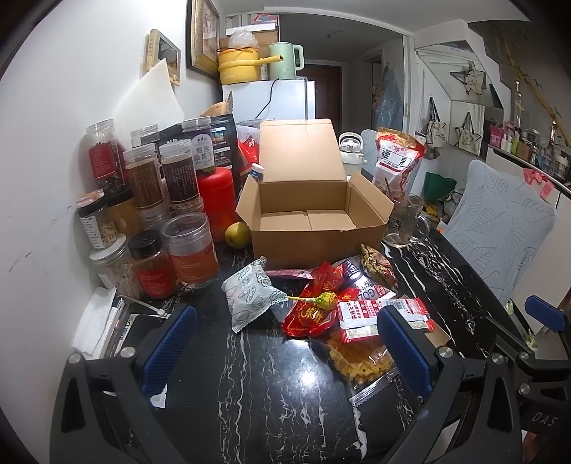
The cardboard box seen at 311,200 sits 0.57 m from the camera.
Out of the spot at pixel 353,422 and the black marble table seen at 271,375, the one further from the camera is the black marble table seen at 271,375.
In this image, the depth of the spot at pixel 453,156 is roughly 1.74 m.
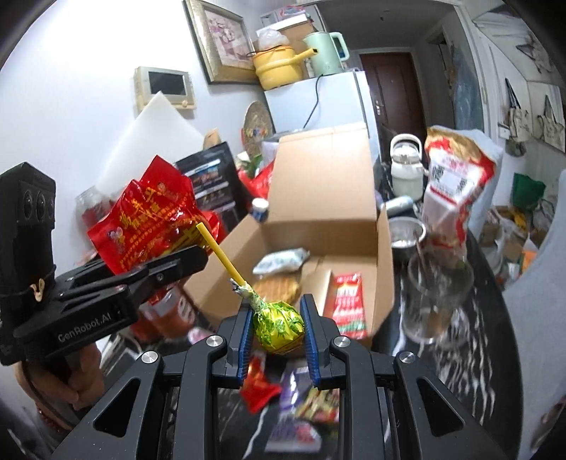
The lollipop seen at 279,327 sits 0.10 m from the camera.
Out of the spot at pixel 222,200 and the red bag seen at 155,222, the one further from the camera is the spot at pixel 222,200.
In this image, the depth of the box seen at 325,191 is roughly 0.42 m.
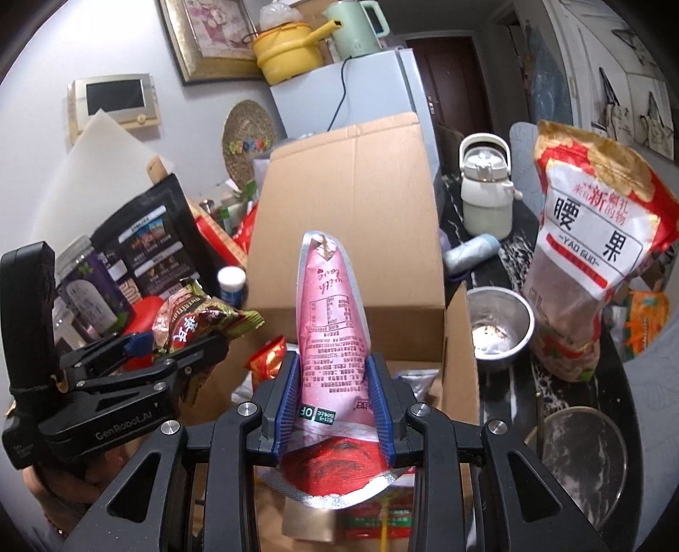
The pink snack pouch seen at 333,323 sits 0.13 m from the camera.
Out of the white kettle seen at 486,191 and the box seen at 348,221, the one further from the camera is the white kettle.
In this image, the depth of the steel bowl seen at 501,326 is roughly 0.27 m.
